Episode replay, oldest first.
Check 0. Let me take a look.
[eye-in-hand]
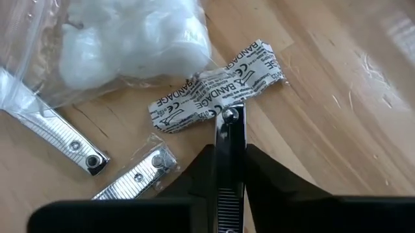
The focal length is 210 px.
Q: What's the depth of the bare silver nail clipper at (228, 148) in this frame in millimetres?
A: 97mm
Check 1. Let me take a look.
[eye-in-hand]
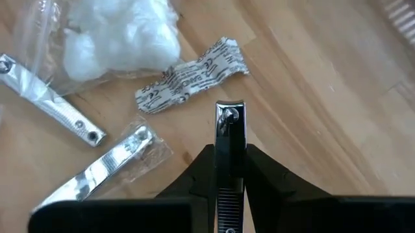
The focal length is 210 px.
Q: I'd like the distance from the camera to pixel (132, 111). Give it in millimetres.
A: 144mm
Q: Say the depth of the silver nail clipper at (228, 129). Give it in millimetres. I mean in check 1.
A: 100mm
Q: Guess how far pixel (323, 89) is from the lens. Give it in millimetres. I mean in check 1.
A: 152mm
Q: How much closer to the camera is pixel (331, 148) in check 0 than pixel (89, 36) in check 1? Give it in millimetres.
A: 21mm
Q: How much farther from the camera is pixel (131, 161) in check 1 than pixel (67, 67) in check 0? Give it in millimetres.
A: 48mm
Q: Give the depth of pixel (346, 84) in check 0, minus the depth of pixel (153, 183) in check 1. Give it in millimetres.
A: -20mm
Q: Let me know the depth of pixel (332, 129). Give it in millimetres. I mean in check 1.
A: 149mm
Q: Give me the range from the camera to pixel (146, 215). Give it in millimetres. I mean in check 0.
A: 35mm
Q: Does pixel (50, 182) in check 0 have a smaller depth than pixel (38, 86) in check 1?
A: yes
